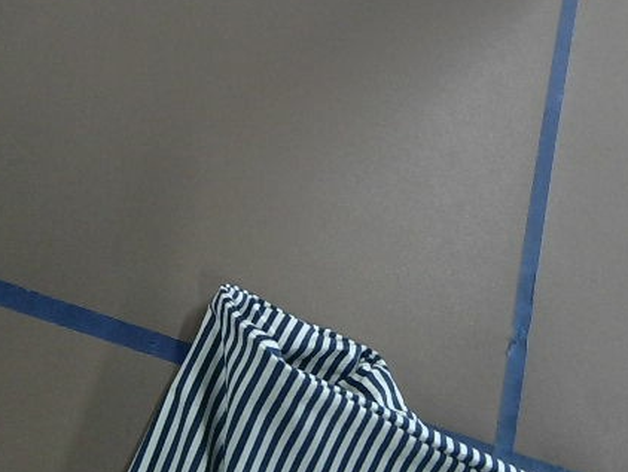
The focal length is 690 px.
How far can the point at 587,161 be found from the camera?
0.387 meters

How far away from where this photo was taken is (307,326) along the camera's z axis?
30.9 centimetres

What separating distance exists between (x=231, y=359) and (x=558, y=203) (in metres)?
0.198

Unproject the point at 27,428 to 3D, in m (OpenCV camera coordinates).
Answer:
(-0.114, 0.076, 0.277)

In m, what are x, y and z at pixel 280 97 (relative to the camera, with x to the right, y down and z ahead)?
(-0.017, -0.070, 0.350)

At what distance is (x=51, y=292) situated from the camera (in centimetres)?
29.5

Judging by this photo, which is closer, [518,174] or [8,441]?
[8,441]

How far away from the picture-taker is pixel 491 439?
0.324 metres

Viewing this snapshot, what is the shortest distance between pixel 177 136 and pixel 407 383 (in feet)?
0.520

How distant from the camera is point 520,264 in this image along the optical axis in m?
0.356

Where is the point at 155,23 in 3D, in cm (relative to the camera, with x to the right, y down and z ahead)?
(-7.9, -10.7, 34.5)

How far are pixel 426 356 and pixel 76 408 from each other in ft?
0.515

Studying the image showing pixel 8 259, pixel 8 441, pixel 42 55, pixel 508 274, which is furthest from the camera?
pixel 508 274

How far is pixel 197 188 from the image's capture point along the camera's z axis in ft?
1.064

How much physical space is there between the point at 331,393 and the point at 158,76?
17.2cm

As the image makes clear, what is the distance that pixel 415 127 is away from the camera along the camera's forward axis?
0.365 meters

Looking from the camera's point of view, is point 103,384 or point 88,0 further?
point 88,0

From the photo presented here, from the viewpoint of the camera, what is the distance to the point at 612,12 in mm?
427

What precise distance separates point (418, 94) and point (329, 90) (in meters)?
0.050

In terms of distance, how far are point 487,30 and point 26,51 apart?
0.248 metres

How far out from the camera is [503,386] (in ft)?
1.095

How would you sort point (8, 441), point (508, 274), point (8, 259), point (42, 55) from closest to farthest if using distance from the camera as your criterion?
point (8, 441), point (8, 259), point (42, 55), point (508, 274)

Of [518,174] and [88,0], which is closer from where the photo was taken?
[88,0]
